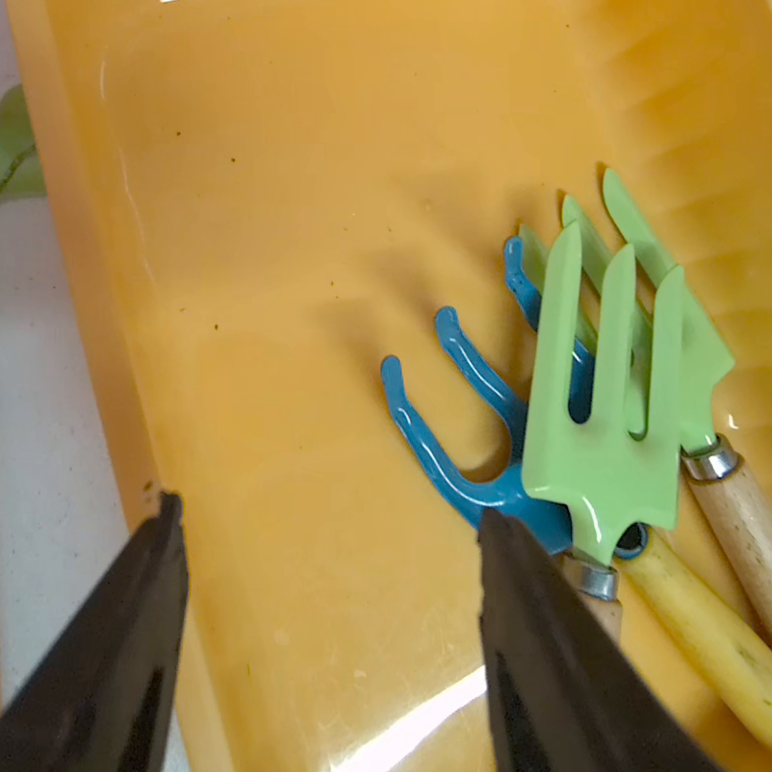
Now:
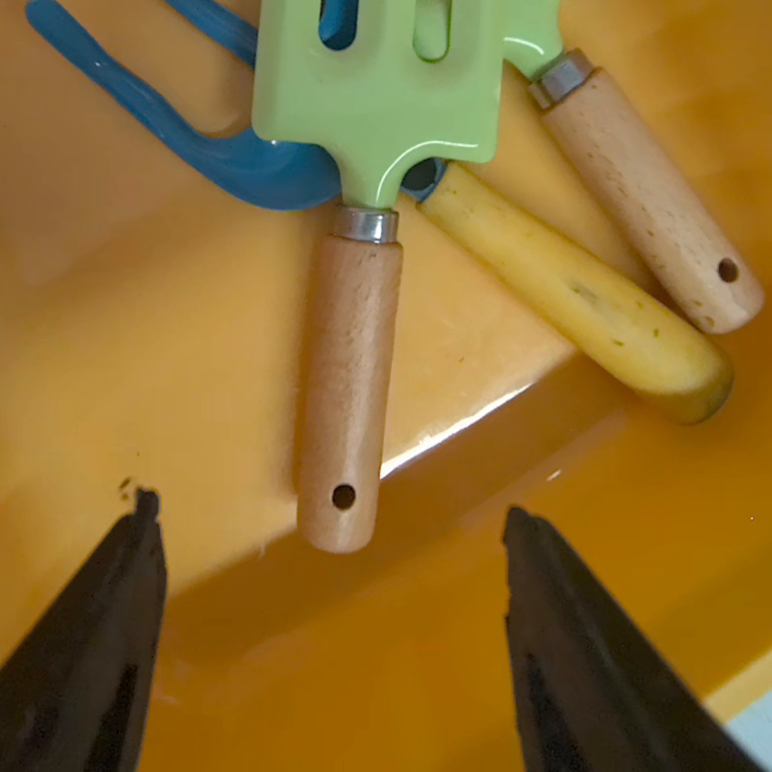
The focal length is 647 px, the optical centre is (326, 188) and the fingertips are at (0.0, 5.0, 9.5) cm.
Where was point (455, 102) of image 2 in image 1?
[652, 477]
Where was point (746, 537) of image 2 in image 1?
out of view
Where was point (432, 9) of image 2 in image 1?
[635, 396]
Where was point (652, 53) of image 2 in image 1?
[765, 442]
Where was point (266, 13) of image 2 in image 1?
[536, 389]
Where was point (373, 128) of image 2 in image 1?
[602, 494]
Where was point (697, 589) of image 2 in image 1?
out of view
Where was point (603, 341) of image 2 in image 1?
[754, 699]
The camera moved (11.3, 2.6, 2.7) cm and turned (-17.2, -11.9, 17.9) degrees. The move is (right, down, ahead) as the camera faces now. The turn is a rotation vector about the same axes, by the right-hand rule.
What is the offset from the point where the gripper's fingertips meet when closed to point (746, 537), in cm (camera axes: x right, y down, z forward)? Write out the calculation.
Match in image 1: out of view, so can't triangulate
Depth ≈ 16.2 cm
Right of the camera ≈ 10.5 cm
Down from the camera ≈ 8.2 cm
Offset = (right, down, depth) - fingertips = (10.5, 8.2, 16.2) - (0.0, 5.0, 9.5) = (10.5, 3.2, 6.7) cm
Is that point where the fingertips would close? no
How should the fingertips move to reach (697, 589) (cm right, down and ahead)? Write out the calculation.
Match in image 1: out of view, so can't triangulate
Depth ≈ 15.7 cm
Right of the camera ≈ 9.0 cm
Down from the camera ≈ 9.1 cm
Offset = (right, down, depth) - fingertips = (9.0, 9.1, 15.7) - (0.0, 5.0, 9.5) = (9.0, 4.1, 6.2) cm
Is that point where the fingertips would close? no
